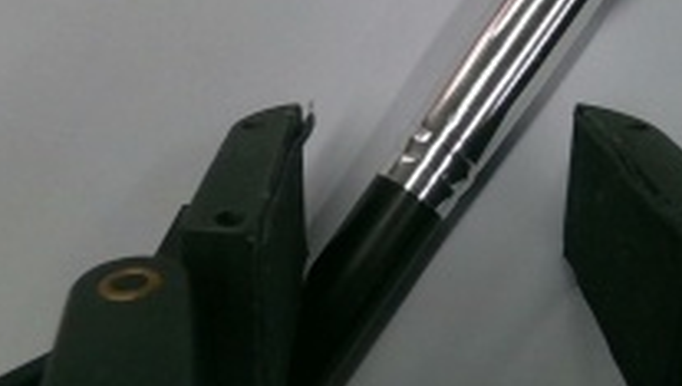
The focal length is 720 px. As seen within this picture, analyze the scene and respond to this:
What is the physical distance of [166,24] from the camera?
0.413 feet

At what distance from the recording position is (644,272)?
75mm

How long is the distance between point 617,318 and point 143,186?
3.01 inches

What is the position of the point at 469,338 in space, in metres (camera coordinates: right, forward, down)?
(0.019, 0.110, 0.022)

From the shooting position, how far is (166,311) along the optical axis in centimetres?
6.5

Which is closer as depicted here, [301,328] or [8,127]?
[301,328]

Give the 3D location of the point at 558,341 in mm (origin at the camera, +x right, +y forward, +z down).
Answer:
(32, 108, 22)

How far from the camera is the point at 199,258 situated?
0.233 ft

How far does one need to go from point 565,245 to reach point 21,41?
10.0 centimetres

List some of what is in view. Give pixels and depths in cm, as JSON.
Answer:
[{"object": "thick brush", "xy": [489, 77], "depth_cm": 11.1}]

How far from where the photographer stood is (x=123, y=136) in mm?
123

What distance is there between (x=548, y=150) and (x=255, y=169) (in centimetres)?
5.4

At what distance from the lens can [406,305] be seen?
0.367 ft

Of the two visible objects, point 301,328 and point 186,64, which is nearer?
point 301,328

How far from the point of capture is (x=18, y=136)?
0.125m

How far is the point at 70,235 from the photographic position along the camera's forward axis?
12.0 centimetres
